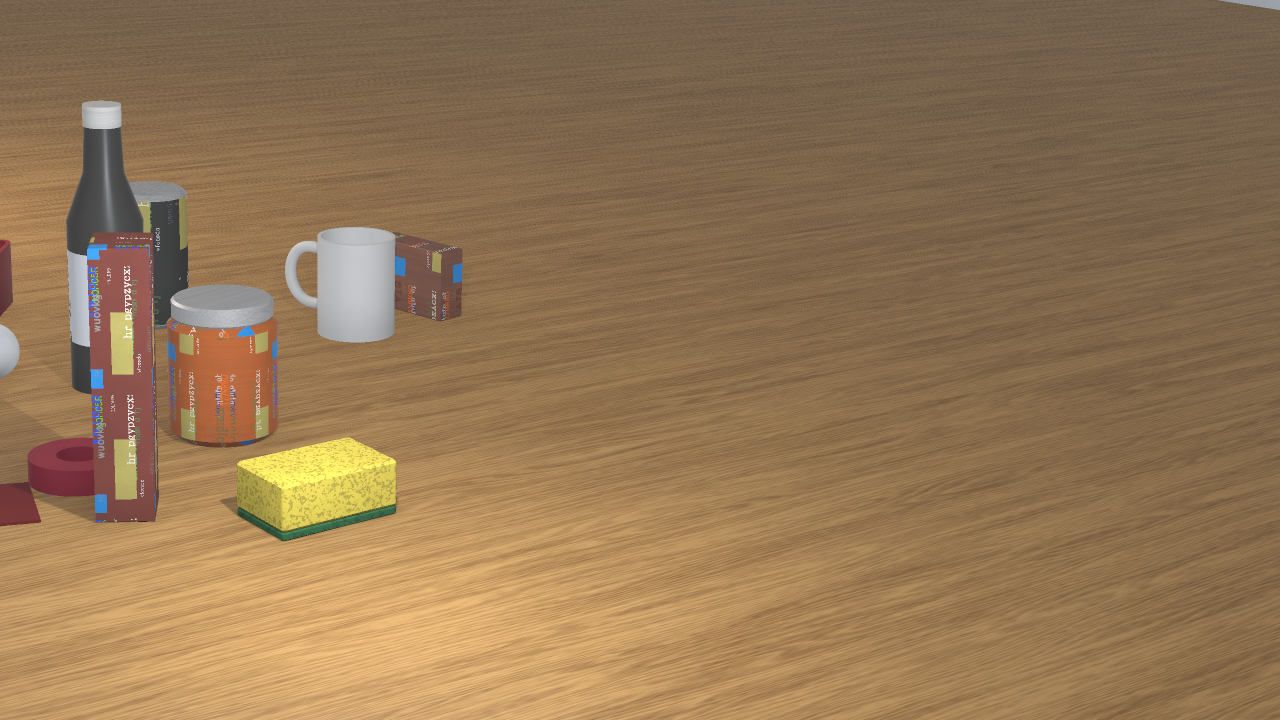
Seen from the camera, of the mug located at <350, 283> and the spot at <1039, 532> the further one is the mug located at <350, 283>.
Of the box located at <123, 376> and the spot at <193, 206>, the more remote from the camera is the spot at <193, 206>.
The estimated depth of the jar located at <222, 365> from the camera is 158 centimeters.
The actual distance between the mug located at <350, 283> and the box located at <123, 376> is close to 46 centimeters.
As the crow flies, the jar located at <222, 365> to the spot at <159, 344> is 29 centimeters.
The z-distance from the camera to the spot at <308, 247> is 190 centimeters.
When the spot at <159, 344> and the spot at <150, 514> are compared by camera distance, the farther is the spot at <159, 344>.
